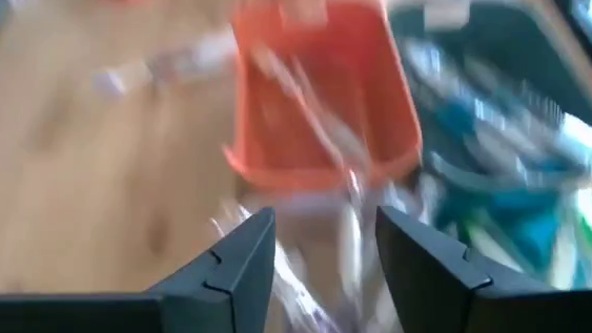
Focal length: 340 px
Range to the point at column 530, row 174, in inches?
Around 10.4in.

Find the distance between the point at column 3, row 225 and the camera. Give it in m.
The camera is 0.305m from the point at column 3, row 225.

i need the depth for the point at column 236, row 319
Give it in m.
Estimated at 0.062m.

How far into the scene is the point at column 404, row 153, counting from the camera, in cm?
Somewhere near 26.7cm.

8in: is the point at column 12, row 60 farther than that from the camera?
yes

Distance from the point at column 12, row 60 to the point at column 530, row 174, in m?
Around 0.555m.

